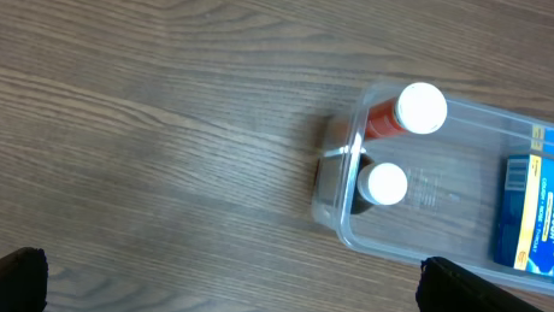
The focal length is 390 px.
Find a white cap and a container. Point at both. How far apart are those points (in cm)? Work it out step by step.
White cap: at (420, 106), depth ≈ 25.8 cm
Container: at (440, 223), depth ≈ 40.0 cm
Difference across the image ≈ 14.2 cm
Depth difference = 40.0 - 25.8 = 14.2 cm
Straight-line distance = √(difference across the image² + depth difference²) = √(14.2² + 14.2²) = 20.1 cm
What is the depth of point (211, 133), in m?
0.378
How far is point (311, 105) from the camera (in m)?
0.395
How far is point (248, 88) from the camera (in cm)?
38.8
